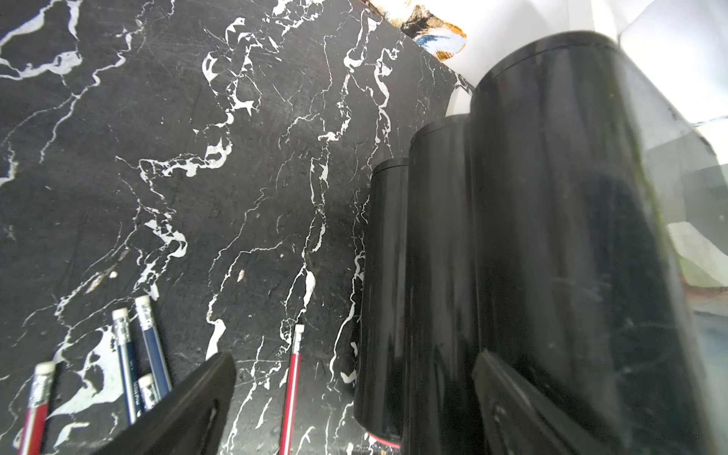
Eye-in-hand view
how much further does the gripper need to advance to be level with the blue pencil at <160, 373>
About 0.037 m.

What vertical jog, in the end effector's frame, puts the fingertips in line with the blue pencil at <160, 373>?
For the arm to point straight at the blue pencil at <160, 373>, its up/down shift in the gripper's frame is 0.059 m down.

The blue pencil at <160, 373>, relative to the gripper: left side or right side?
It's left for the blue pencil at <160, 373>.

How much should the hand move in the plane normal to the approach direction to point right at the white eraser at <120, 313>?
It's 0.142 m to the left and 0.027 m down.

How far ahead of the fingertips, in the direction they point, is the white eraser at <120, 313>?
The white eraser at <120, 313>: 0.051 m.

